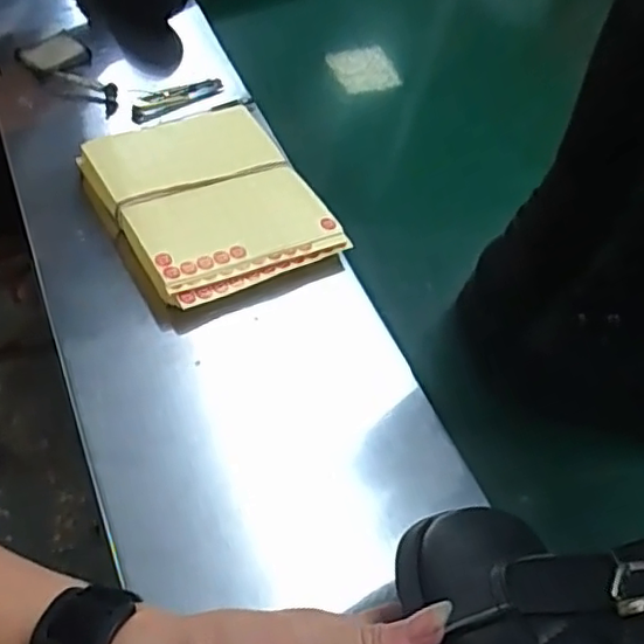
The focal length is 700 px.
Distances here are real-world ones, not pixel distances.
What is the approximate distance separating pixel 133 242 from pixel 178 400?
0.137m

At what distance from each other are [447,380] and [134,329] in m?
0.258

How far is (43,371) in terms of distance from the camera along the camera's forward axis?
126.1 cm

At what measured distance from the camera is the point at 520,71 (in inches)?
74.19

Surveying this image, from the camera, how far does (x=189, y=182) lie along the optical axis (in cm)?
56.4

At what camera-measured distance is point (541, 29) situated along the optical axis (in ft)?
6.184

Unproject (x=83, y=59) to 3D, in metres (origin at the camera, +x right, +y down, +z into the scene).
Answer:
(-0.238, -0.257, 0.676)

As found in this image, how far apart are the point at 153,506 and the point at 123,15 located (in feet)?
2.114

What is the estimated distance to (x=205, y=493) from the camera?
424 mm

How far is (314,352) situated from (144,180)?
0.266 metres

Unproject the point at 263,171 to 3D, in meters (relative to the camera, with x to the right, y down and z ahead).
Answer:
(-0.054, -0.126, 0.595)

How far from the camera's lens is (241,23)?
37.02 inches

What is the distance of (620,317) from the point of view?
48.2 centimetres

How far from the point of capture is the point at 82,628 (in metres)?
0.274

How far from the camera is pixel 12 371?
1264 mm

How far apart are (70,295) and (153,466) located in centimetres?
15.1

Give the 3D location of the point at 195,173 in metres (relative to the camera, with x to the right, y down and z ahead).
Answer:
(-0.107, -0.120, 0.567)
